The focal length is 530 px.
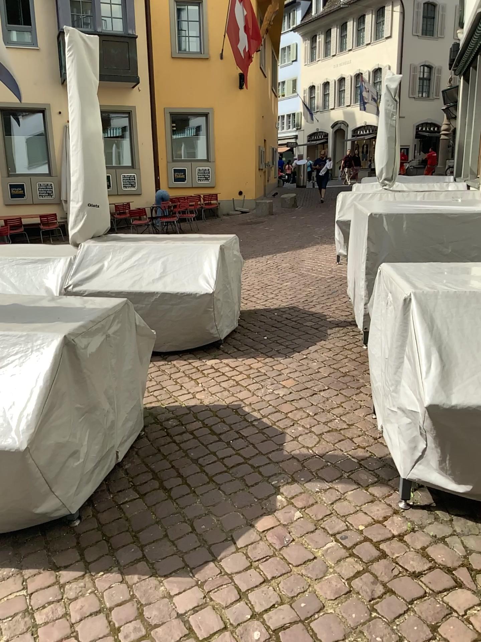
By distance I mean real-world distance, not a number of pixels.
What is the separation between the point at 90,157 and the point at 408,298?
3.29 meters

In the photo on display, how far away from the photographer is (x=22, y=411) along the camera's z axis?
79.2 inches

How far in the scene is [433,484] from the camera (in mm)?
2146

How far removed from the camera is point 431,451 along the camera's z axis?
2061 millimetres

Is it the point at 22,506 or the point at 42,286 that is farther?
the point at 42,286

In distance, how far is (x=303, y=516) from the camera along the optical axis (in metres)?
2.26

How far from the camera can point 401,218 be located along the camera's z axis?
3936 millimetres

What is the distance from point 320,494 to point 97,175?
11.0 ft

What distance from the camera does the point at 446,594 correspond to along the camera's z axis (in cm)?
182

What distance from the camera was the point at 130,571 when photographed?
2.07 m

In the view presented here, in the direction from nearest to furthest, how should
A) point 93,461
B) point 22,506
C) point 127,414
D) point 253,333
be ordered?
point 22,506, point 93,461, point 127,414, point 253,333

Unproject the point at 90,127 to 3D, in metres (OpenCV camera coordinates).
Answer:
(-1.25, -1.55, 4.47)

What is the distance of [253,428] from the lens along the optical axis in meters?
3.09

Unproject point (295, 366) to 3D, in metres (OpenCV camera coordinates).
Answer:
(0.42, 0.39, 3.96)

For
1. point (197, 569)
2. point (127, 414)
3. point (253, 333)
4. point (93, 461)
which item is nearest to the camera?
point (197, 569)

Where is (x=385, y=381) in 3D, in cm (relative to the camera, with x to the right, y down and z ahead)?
(67, 31, 244)

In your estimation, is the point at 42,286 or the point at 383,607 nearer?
the point at 383,607

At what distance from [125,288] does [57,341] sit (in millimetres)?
2138

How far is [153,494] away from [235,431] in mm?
694

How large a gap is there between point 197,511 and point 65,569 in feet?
1.92

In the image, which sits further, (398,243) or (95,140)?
(95,140)

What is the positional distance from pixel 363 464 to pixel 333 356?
1.53m

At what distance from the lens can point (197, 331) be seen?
4.31 metres
